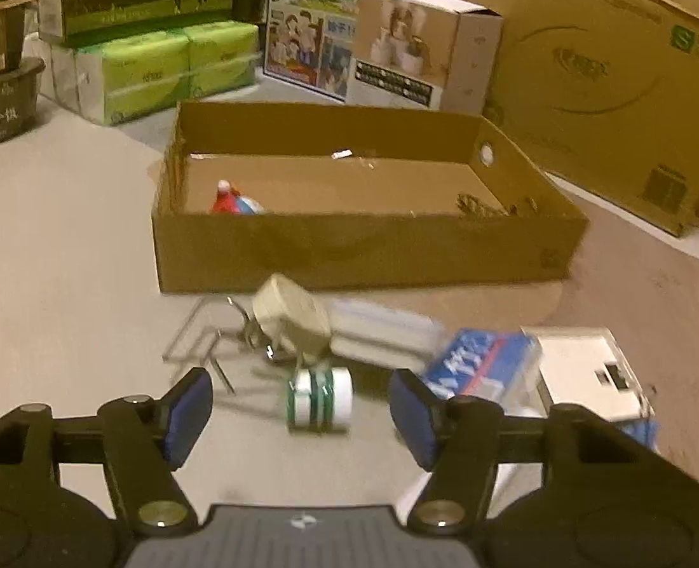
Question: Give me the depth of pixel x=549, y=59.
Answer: ~501 millimetres

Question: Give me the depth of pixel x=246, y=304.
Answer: ~312 millimetres

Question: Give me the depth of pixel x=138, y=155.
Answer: ~450 millimetres

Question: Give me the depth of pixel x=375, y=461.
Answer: ~239 millimetres

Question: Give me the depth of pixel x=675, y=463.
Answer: ~253 millimetres

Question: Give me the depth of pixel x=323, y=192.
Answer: ~440 millimetres

